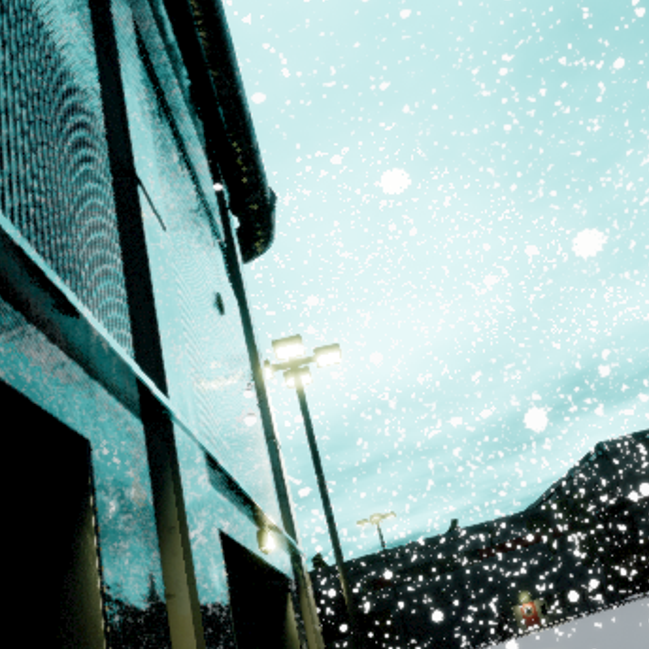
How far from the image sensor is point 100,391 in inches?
167

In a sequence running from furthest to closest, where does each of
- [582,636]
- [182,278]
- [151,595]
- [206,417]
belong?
[582,636]
[182,278]
[206,417]
[151,595]

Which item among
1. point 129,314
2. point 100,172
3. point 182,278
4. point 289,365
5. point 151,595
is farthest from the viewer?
point 289,365

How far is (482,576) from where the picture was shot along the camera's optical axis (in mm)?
55479

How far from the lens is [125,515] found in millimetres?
4005

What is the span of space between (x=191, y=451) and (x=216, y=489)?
1716mm

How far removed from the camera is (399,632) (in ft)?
176

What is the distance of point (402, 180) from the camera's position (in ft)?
11.0

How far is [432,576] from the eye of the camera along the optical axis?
5610cm

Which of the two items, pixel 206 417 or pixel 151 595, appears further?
pixel 206 417

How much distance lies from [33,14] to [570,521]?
6284 centimetres

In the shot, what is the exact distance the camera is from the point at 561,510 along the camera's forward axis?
189ft

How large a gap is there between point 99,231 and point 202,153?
11206 millimetres

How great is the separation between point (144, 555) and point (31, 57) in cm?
357

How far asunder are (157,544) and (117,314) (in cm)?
184

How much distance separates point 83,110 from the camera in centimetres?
589

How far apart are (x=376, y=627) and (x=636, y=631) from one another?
22.7 meters

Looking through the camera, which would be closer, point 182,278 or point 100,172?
point 100,172

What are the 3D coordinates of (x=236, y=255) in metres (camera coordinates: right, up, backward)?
(-2.03, 1.58, -15.57)

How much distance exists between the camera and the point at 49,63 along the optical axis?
17.3ft

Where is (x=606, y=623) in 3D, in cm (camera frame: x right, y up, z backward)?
(1921, -2044, -3683)

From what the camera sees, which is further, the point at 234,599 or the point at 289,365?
the point at 289,365

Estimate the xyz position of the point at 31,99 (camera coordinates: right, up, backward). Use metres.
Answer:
(-1.91, 1.46, -4.60)
